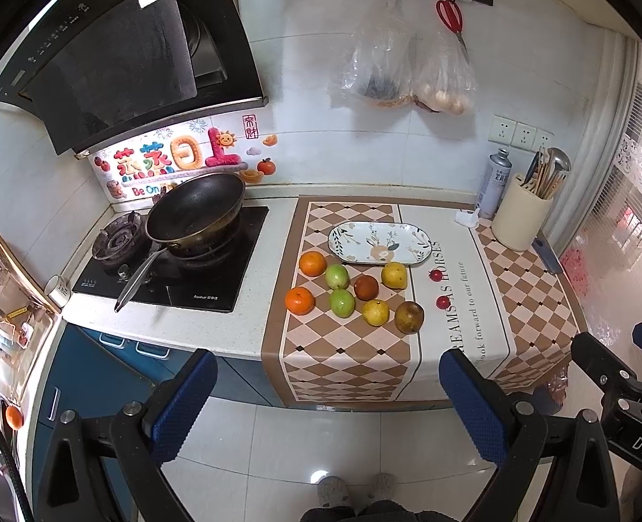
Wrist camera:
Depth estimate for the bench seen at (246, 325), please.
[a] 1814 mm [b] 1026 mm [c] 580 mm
[c] 580 mm
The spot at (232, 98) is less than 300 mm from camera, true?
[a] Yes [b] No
[b] No
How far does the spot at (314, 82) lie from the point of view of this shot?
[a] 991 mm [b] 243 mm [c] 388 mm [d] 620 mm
[d] 620 mm
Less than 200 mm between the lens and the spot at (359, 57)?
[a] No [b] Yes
[a] No
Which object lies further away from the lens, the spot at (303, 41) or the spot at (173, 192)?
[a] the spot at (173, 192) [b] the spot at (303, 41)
[a] the spot at (173, 192)
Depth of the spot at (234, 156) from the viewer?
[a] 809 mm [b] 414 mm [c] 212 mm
[a] 809 mm
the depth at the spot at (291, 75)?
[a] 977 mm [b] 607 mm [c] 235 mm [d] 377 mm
[b] 607 mm
